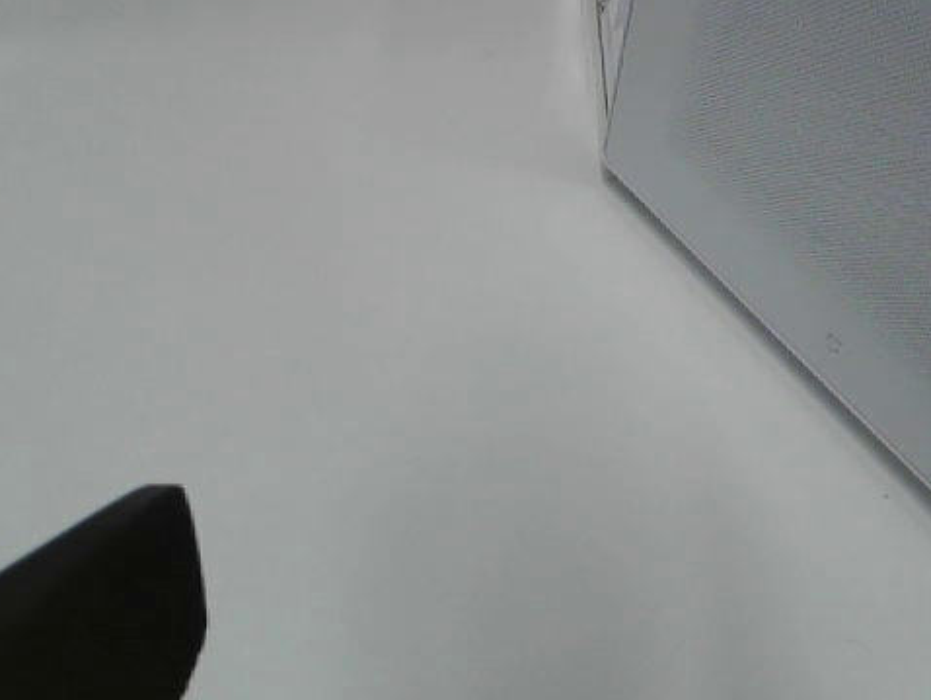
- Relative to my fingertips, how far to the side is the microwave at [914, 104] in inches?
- 4.6 in to the right
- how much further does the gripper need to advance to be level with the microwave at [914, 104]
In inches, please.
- ~9.3 in
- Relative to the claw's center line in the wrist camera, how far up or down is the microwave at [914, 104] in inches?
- 0.7 in up
